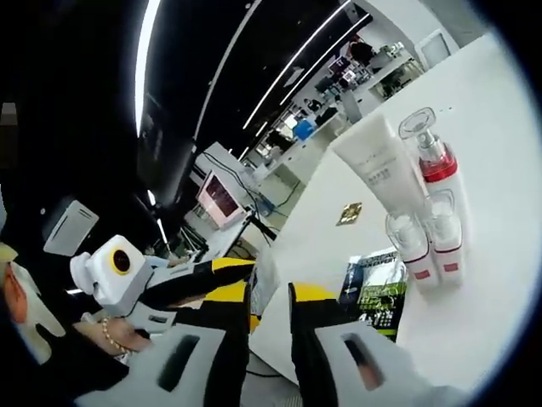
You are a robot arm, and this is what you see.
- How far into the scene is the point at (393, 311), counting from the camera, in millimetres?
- approximately 151 mm
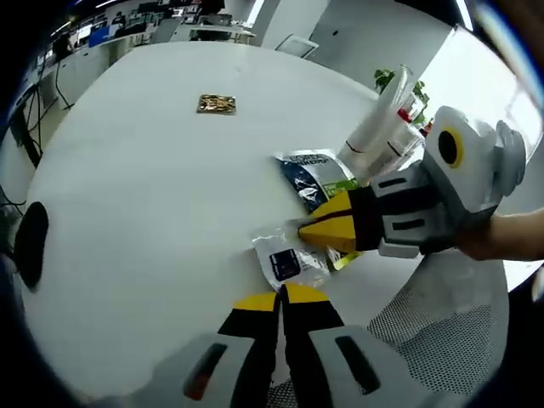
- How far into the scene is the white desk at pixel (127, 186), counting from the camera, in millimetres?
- approximately 138 mm
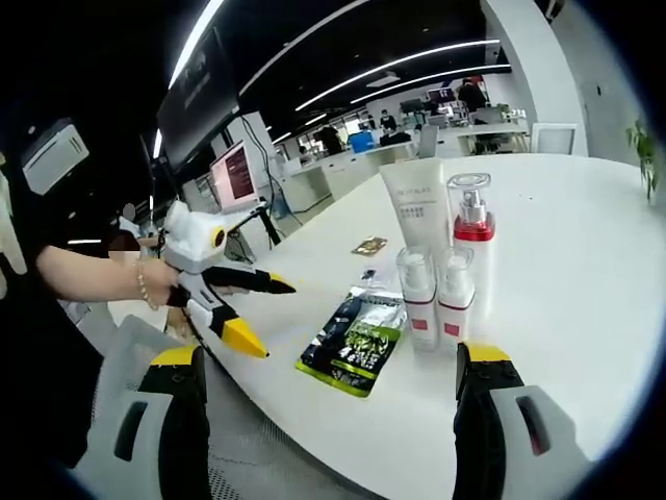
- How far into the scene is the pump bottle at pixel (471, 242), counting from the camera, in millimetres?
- approximately 157 mm
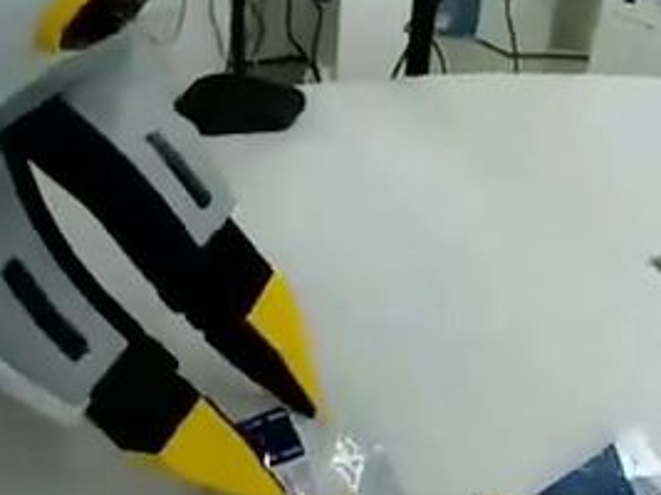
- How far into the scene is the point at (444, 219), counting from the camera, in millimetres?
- approximately 287 mm
